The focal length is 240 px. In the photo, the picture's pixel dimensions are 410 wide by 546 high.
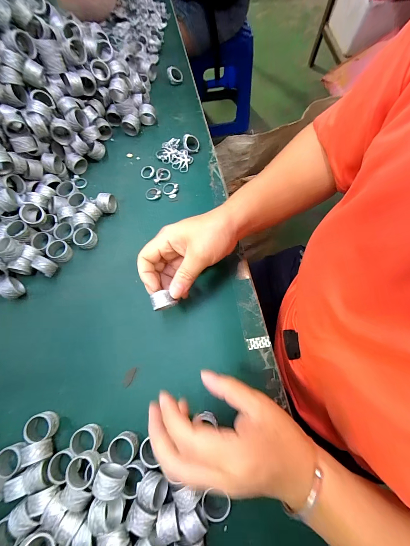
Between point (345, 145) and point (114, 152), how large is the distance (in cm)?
34.3

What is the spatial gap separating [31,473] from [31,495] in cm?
1.7

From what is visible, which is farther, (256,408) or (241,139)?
(241,139)

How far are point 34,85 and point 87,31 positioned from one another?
142 mm

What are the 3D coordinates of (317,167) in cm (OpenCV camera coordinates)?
(13.0, -12.2, 28.3)

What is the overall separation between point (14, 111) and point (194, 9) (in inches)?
34.44

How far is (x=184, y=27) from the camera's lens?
791 mm

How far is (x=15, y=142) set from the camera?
0.322 meters

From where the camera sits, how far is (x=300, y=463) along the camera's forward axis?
0.182 meters

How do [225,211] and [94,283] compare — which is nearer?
[225,211]

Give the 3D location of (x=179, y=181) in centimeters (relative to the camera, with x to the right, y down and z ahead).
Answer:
(-3.9, -14.1, 37.7)

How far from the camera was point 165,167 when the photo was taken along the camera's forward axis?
1.262 ft

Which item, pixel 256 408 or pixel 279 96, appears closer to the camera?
pixel 256 408

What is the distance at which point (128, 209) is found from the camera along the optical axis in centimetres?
37.1

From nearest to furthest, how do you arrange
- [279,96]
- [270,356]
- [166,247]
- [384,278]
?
[384,278], [166,247], [270,356], [279,96]

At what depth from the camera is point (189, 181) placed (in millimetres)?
378

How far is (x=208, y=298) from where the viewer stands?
1.043ft

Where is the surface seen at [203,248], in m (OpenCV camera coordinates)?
(-0.001, -0.025, 0.249)

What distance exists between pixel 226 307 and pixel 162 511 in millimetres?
208

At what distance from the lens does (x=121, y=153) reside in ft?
1.326

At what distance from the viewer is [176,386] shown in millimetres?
284

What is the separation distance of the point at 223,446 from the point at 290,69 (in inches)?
65.00

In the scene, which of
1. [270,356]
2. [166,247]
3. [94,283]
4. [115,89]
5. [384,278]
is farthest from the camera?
[115,89]
